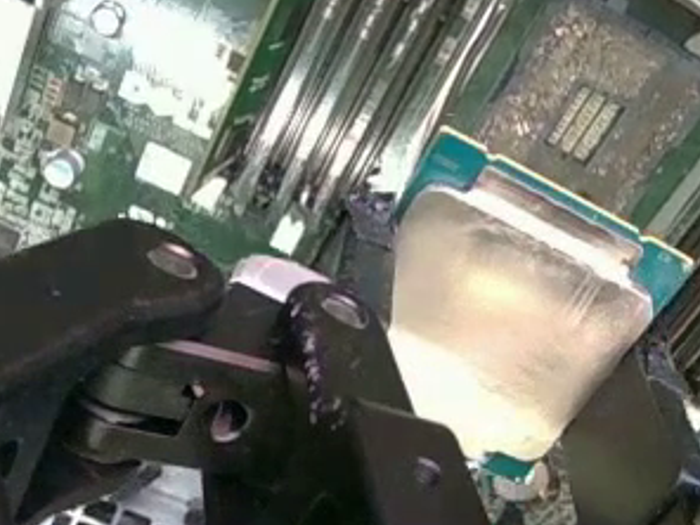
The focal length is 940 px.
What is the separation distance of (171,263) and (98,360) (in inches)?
0.70

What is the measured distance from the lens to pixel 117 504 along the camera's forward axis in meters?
0.346

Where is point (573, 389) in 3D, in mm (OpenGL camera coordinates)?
(36, -21, -150)

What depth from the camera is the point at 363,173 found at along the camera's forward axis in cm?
26.5

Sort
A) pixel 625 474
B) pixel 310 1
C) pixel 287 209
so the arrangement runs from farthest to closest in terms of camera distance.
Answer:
pixel 287 209, pixel 310 1, pixel 625 474

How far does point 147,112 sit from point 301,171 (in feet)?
0.144

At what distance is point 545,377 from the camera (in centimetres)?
14.9

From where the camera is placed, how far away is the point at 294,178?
0.264 m

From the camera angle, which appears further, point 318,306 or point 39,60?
point 39,60

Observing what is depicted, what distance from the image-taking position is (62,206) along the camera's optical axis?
0.282m

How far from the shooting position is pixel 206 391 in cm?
10.4

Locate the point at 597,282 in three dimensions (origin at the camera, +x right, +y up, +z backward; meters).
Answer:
(0.037, -0.003, -0.140)

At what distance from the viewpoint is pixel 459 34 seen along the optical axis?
24.5cm

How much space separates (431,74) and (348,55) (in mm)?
22

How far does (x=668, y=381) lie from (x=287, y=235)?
0.452ft

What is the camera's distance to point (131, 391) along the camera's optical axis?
10.1cm

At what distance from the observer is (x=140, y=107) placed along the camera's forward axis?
26.5cm

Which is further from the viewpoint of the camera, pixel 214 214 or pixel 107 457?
pixel 214 214

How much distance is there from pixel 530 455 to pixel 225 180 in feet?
0.423

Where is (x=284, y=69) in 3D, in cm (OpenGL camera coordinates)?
(-1.6, 4.9, -25.2)

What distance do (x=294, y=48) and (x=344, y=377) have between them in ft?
0.537

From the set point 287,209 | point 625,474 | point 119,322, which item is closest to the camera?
point 119,322

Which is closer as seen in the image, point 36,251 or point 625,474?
point 36,251
